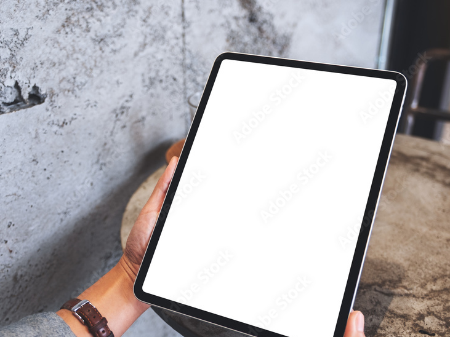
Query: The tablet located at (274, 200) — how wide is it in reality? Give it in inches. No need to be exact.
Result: Roughly 7 in.
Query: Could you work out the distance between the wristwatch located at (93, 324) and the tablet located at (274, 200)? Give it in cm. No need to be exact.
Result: Roughly 20 cm.
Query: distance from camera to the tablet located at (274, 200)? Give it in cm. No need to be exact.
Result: Roughly 40 cm.
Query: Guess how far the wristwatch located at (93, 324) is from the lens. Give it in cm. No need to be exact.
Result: Roughly 43 cm.
